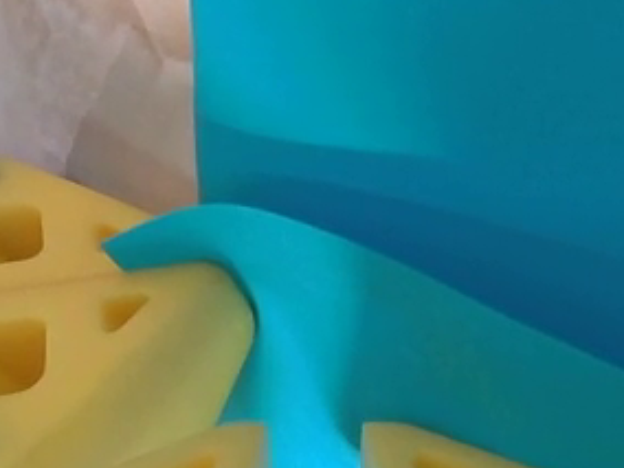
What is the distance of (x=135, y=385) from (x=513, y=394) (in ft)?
0.131

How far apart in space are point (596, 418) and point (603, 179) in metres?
0.022

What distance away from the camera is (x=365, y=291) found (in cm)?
9.5

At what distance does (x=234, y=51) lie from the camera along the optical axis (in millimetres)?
107

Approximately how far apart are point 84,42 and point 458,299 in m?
0.071

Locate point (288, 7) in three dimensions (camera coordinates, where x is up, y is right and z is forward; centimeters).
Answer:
(2.6, -0.3, 9.8)

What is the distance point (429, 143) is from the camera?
3.62 inches

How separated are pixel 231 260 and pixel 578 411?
0.140 feet

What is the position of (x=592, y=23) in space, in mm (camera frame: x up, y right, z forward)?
(19, 25, 75)

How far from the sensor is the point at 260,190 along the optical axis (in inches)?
4.39

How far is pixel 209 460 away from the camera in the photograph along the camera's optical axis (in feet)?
0.274

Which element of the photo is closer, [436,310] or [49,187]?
[436,310]

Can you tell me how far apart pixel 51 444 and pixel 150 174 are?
4.8 centimetres

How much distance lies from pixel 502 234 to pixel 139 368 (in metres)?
0.042

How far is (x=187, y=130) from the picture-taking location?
11.9cm

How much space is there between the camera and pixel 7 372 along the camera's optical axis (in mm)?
103

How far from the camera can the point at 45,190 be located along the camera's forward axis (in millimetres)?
118

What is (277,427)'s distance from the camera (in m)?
0.106

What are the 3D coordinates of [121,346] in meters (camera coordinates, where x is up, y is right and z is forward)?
(-0.012, -0.021, 0.098)

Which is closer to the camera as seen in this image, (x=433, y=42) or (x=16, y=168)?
(x=433, y=42)
